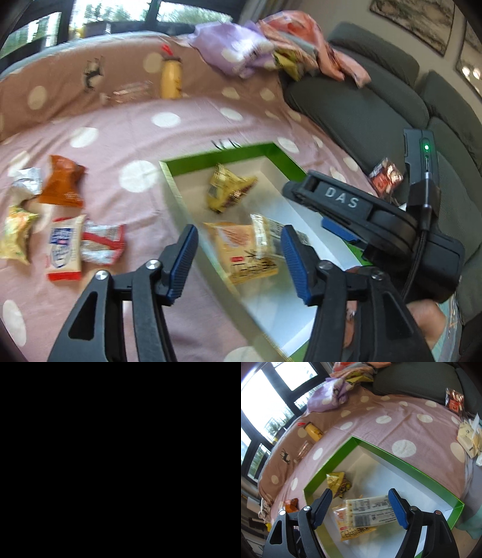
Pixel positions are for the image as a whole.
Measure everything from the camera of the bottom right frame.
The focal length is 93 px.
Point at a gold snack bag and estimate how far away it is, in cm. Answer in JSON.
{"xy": [339, 484], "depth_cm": 20.7}
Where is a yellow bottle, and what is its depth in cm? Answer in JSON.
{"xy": [313, 433], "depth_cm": 48.2}
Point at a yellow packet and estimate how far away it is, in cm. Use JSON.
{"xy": [352, 531], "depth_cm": 14.1}
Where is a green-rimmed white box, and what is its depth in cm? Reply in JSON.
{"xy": [334, 458], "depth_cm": 22.9}
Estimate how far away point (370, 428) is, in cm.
34.7
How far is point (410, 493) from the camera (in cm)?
16.2
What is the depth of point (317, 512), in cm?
6.8
